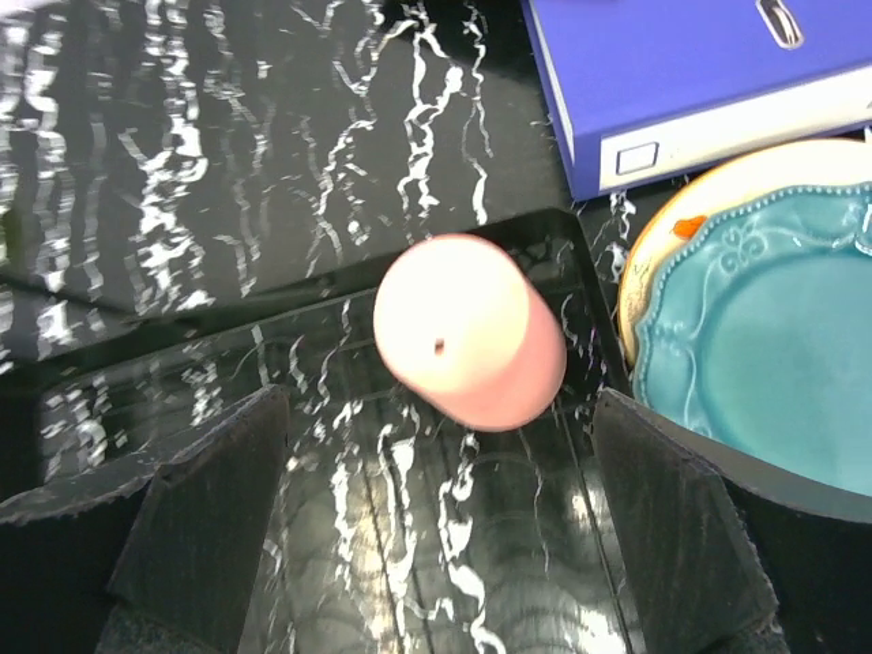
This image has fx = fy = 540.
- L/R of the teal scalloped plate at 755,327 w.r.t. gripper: Right.
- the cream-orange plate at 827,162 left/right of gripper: Right.
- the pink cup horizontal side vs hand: Right.
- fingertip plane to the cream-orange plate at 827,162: 18 centimeters.
